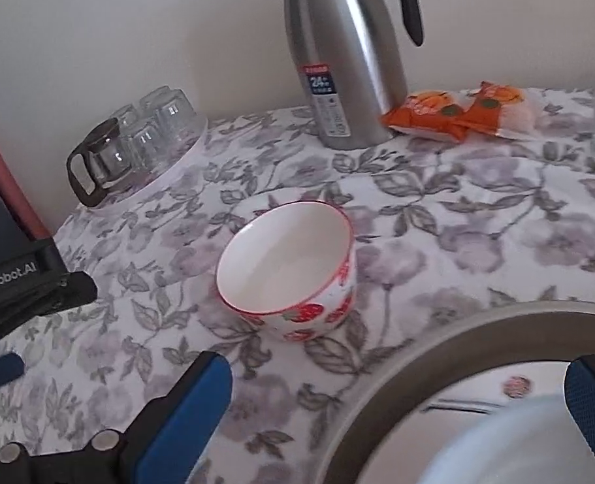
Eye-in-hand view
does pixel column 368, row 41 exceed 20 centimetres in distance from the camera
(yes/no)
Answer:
yes
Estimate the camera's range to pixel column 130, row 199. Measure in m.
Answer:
0.595 metres
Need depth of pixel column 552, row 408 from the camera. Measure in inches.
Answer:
5.1 inches
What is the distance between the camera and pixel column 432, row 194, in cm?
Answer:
36.5 centimetres
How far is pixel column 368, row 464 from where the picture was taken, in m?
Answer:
0.171 metres
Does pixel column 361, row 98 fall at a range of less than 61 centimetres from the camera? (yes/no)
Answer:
yes
